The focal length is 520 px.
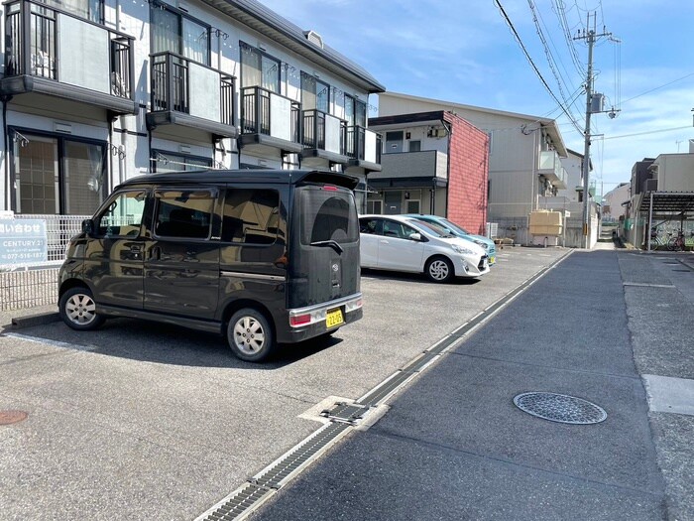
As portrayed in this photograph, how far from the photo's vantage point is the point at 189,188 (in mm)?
5906

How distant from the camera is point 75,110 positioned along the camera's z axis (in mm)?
9000

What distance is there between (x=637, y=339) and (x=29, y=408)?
706 centimetres

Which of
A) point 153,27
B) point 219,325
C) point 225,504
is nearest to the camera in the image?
point 225,504

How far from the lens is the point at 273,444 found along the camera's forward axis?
12.0 ft

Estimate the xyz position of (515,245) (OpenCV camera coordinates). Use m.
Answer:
(10.38, -0.92, 32.16)

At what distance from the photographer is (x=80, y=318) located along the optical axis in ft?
22.1

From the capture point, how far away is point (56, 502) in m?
2.87

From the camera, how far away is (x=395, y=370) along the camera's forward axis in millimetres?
5516

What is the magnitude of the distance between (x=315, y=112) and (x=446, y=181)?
10.4 m

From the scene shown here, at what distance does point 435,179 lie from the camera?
22.7 meters

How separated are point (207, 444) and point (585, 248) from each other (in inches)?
1208

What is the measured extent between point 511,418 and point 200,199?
389 cm

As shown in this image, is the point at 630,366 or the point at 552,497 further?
the point at 630,366

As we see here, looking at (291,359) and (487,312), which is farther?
(487,312)

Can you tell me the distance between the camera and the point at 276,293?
5289mm

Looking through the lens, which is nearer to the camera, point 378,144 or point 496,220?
point 378,144

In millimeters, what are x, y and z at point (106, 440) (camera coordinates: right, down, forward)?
(-1681, 1254, 3641)

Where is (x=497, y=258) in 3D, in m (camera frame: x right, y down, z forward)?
(5.90, -0.08, 20.47)

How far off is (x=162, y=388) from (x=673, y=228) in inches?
1323

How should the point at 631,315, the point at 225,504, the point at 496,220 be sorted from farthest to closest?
1. the point at 496,220
2. the point at 631,315
3. the point at 225,504

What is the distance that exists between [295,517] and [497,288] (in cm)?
970

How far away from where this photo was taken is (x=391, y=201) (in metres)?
26.2
